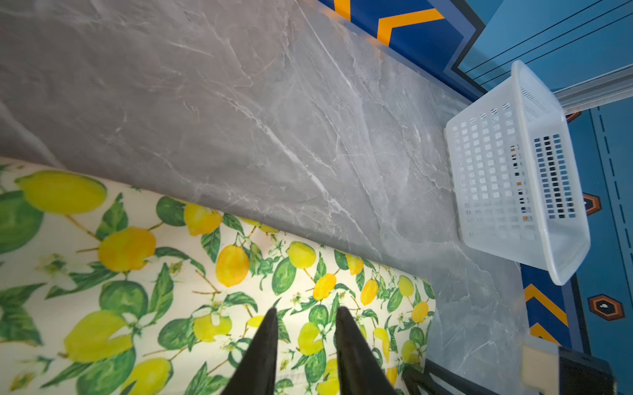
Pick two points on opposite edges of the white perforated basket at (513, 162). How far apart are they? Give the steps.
True size ≈ 22.1 cm
Opposite edges: (498, 85), (530, 265)
Size in pixels = sqrt((530 - 498)^2 + (265 - 85)^2) = 183 px
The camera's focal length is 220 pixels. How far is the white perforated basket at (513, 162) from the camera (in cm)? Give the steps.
Distance = focal length * true size / size in pixels = 220 * 22.1 / 183 = 26.6 cm
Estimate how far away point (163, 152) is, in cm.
14.5
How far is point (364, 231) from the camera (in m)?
0.241
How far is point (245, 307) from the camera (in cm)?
14.4
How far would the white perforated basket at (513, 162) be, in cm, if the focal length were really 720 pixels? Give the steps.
Distance = focal length * true size / size in pixels = 720 * 22.1 / 183 = 87.0 cm
